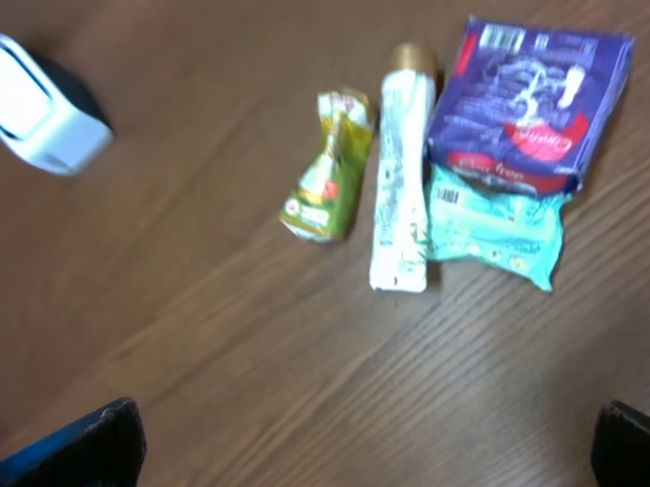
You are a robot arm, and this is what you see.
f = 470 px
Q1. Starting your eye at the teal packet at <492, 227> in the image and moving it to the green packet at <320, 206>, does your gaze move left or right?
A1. left

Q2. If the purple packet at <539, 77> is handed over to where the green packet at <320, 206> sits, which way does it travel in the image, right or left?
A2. left

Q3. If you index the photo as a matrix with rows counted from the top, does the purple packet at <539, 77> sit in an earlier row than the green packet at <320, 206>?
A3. yes

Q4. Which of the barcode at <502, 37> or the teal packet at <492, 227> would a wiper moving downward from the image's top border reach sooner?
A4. the barcode

